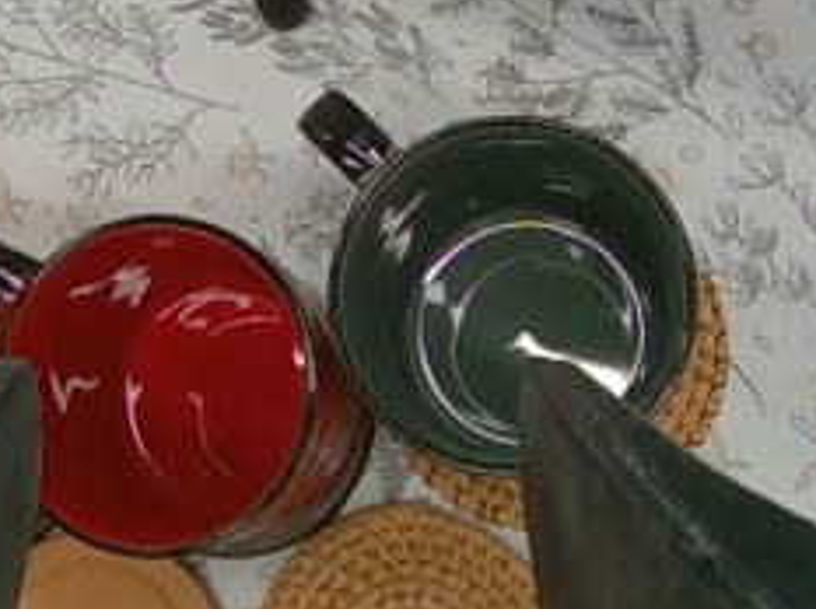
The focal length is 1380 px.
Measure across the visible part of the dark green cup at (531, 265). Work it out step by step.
Physical span ≈ 8.8 cm
Opposite edges: (330, 295), (687, 242)
Span in pixels = √((687 - 330)² + (295 - 242)²) = 361 px
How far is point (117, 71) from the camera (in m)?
0.480
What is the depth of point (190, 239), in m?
0.371
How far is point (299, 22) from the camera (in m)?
0.465
